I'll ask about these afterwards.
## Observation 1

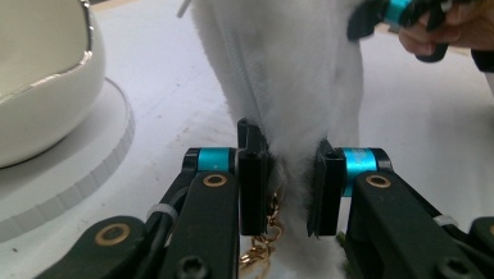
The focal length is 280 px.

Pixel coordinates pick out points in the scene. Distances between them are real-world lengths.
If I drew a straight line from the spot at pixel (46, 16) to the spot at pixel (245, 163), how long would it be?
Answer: 18.8 centimeters
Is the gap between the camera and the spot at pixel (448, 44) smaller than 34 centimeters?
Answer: yes
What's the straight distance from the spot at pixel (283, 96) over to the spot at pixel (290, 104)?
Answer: 0.4 centimeters
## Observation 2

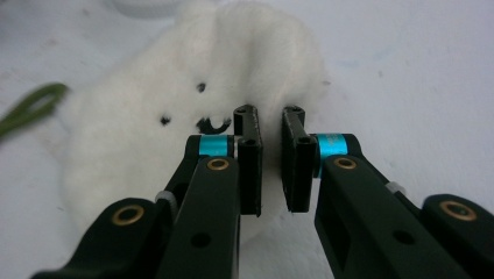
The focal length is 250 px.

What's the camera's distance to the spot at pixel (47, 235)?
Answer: 14.1 centimeters
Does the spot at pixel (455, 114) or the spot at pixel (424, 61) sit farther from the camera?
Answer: the spot at pixel (424, 61)
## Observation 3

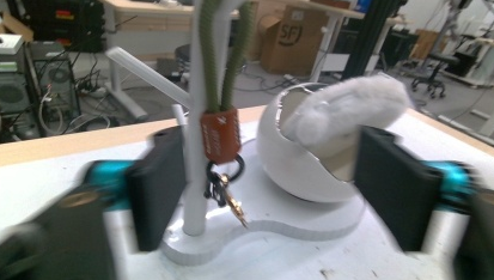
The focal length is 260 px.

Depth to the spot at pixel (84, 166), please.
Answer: 28.7 centimeters
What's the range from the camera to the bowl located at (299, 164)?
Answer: 23.3 centimeters
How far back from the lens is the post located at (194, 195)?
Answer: 20.1 centimeters
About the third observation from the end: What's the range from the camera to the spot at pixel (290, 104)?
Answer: 9.1 centimeters
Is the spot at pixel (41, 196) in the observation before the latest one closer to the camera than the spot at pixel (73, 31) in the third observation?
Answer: yes
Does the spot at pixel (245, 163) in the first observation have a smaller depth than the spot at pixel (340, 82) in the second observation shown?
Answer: yes
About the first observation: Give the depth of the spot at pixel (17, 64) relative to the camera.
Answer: 20.5 centimeters
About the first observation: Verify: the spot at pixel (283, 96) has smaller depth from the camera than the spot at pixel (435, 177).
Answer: yes
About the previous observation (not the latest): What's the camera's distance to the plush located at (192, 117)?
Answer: 16.0 centimeters
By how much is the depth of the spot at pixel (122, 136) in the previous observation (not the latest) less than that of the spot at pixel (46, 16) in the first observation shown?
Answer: 2.5 centimeters
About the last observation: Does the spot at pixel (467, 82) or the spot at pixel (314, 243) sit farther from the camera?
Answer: the spot at pixel (467, 82)
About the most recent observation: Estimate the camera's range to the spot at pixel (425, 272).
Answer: 24.8 centimeters
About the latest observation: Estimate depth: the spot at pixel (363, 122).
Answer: 21.7 centimeters
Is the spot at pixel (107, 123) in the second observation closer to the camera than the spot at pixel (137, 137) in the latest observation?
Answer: yes
